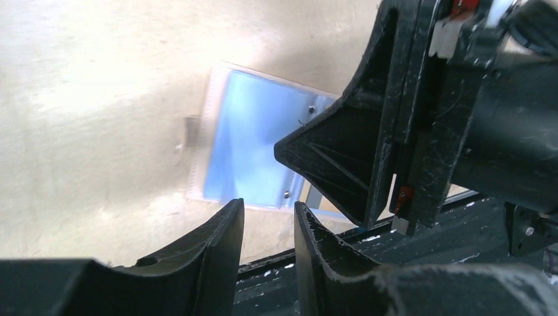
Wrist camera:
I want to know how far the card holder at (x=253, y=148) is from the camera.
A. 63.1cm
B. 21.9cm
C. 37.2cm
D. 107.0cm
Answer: B. 21.9cm
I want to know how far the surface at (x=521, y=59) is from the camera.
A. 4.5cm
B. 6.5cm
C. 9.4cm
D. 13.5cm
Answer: C. 9.4cm
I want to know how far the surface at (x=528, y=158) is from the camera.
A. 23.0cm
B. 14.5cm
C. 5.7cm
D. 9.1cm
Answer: D. 9.1cm
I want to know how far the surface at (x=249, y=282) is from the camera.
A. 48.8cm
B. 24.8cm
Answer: B. 24.8cm
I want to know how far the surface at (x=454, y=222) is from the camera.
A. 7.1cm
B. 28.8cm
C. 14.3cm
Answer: B. 28.8cm
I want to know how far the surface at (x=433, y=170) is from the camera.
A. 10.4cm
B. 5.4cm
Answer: A. 10.4cm
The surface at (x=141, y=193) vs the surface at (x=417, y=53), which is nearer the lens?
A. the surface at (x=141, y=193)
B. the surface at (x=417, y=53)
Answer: B. the surface at (x=417, y=53)
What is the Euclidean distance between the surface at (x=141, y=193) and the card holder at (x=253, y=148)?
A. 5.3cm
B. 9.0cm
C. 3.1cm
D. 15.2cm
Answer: B. 9.0cm
